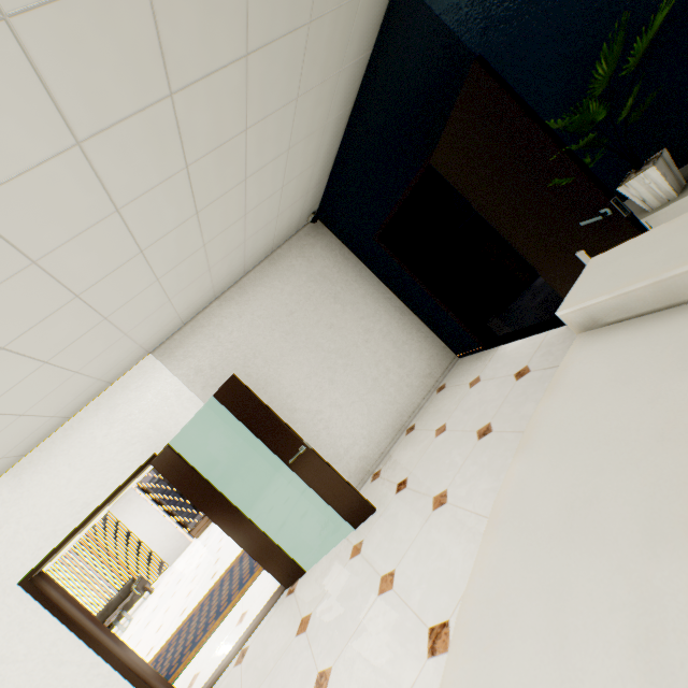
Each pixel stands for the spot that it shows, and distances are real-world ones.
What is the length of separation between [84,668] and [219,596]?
243 centimetres

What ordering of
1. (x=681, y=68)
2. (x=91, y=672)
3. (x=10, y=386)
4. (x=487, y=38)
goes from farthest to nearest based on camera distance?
(x=91, y=672) > (x=10, y=386) > (x=487, y=38) > (x=681, y=68)

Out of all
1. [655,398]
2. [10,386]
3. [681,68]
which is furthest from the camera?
[10,386]

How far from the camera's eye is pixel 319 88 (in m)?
2.64

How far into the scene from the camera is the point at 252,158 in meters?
2.65

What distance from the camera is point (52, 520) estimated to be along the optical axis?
346cm

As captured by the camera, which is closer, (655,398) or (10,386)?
(655,398)

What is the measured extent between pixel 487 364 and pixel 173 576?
1127 cm

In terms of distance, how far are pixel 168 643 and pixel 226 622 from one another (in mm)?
2284

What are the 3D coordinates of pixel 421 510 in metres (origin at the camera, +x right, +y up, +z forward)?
(0.68, -1.44, 2.99)

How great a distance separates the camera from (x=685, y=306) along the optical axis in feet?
2.41

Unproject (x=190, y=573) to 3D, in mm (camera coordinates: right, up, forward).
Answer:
(-3841, -5754, 8625)

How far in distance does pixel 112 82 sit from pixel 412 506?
3480 mm

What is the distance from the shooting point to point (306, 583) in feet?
11.8

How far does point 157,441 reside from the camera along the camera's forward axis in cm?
387

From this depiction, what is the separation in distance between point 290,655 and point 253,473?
1.72m

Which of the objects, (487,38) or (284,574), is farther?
(284,574)

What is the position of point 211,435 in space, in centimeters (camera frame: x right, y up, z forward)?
(-155, -108, 403)

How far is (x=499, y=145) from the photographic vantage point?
2135mm

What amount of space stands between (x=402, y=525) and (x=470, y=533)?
840 millimetres

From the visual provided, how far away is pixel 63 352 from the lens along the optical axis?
264 cm

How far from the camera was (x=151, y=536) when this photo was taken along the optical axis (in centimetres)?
1238

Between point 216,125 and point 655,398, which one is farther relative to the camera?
point 216,125
